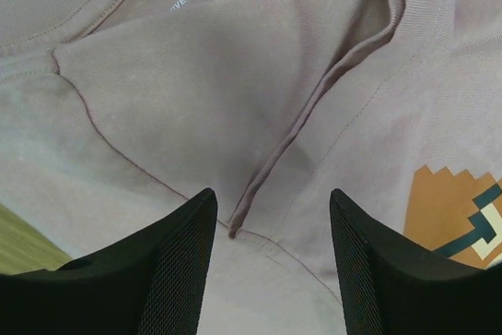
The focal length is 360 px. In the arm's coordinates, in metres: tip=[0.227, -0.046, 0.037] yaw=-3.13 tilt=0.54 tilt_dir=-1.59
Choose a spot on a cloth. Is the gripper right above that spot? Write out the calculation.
Cloth: pixel (391, 65)
Spot straight below the gripper: (272, 173)
Offset right in the image ~ 0.051 m
Offset up in the image ~ 0.050 m
Image right, in the arm's axes = (cos(yaw), sin(yaw)) = (cos(-3.13), sin(-3.13)) = (-1.000, -0.012)
Image up, in the arm's axes = (-sin(yaw), cos(yaw)) = (0.012, -1.000)
Move = offset right * image right + offset up * image up = 0.051 * (-1.000, -0.012) + 0.050 * (0.012, -1.000) = (-0.050, -0.051) m
Target = tip + move = (0.227, -0.046) + (-0.050, -0.051) = (0.177, -0.097) m
Length of the move = sqrt((-0.050)**2 + (-0.051)**2) = 0.071 m
Lined up (within 0.02 m)? 0.071 >= 0.02, so no
